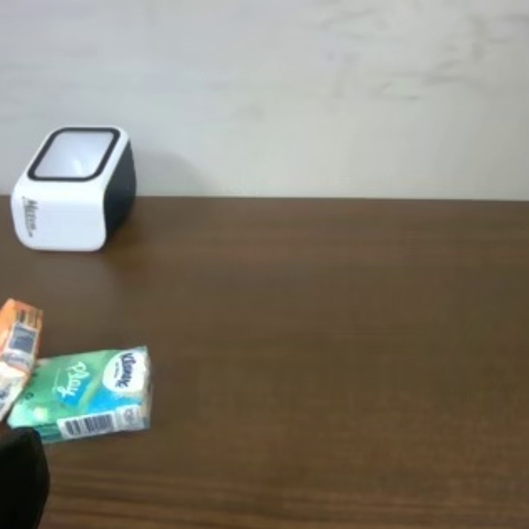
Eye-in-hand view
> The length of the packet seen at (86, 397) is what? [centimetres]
I'd guess 7.5cm.
